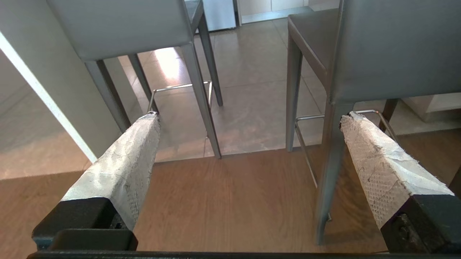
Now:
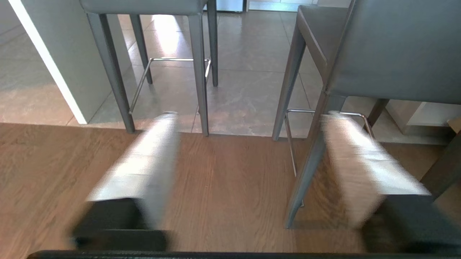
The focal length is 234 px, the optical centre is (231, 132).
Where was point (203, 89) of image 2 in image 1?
[207, 111]
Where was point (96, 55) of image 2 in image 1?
[101, 97]
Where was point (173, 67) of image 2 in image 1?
[177, 94]
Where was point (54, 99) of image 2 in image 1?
[69, 145]
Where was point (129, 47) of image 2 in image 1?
[133, 82]
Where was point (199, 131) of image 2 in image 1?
[211, 154]
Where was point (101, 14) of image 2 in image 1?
[98, 61]
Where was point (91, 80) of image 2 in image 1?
[100, 122]
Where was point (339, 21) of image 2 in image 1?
[332, 24]
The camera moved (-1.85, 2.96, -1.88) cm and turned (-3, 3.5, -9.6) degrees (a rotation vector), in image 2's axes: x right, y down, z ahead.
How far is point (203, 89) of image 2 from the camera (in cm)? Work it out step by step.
In image 1: (207, 111)
Lens distortion: small
Corrected for the turn = (207, 111) rotated by (3, -3.5, 9.6) degrees = (197, 93)
Shift in x = 197 - 203 = -6 px, too small to triangulate
Depth by eye ~ 89.0 cm
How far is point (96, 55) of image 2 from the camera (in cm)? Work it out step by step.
In image 1: (101, 97)
Lens distortion: small
Corrected for the turn = (101, 97) rotated by (3, -3.5, 9.6) degrees = (89, 59)
Shift in x = 89 - 96 = -7 px, too small to triangulate
Depth by eye ~ 112.5 cm
